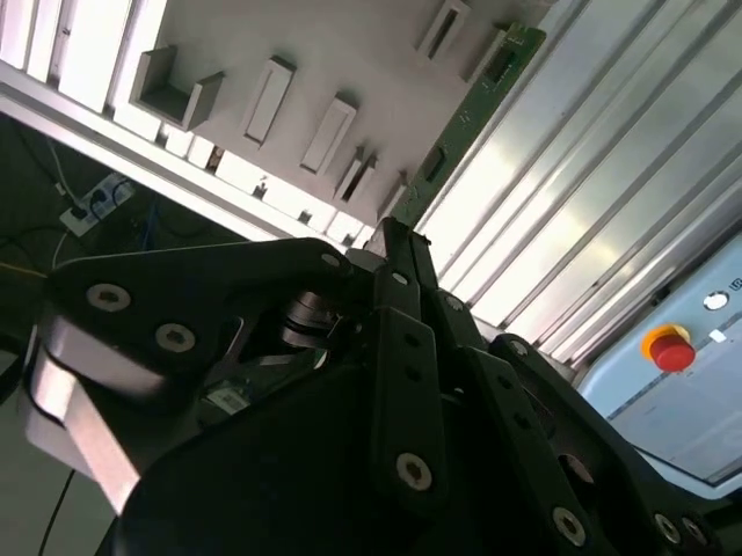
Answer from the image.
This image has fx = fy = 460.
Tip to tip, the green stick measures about 8 cm.
